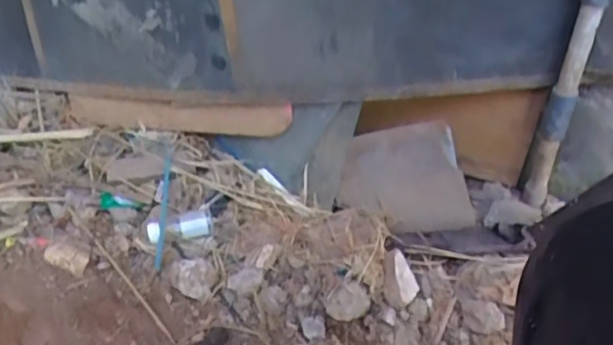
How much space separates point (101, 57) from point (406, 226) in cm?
60.5

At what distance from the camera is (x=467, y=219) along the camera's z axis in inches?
40.74

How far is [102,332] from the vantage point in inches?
31.64

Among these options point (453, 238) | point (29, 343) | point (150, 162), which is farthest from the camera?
point (150, 162)

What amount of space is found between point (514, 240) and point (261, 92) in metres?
0.444

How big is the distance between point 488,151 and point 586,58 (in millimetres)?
221

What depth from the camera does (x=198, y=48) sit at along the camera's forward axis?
37.65 inches

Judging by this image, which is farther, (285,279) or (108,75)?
(108,75)

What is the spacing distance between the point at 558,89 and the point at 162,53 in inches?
24.06

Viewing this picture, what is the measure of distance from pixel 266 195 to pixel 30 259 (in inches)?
14.42

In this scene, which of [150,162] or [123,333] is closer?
[123,333]

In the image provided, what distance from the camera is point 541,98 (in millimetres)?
889

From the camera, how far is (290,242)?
2.987 feet

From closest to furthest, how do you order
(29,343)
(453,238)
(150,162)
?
(29,343)
(453,238)
(150,162)

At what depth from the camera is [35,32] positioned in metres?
1.109

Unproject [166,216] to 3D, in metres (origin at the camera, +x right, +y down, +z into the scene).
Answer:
(-0.214, 0.068, 0.916)

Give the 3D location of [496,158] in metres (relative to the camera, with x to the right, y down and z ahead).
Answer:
(0.316, -0.024, 0.994)

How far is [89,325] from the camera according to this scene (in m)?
0.806

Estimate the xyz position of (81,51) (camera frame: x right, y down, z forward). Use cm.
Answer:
(-40.5, -21.8, 107.7)

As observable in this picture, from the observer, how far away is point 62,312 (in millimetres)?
821

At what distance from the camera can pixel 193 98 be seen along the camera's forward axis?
101.2 centimetres

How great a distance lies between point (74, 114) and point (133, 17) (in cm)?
28.0
